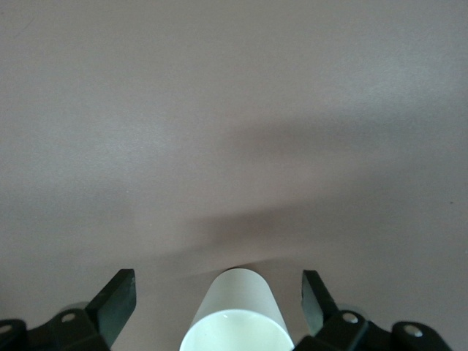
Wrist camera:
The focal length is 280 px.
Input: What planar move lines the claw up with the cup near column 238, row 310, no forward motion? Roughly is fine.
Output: 1 centimetre right / 2 centimetres down
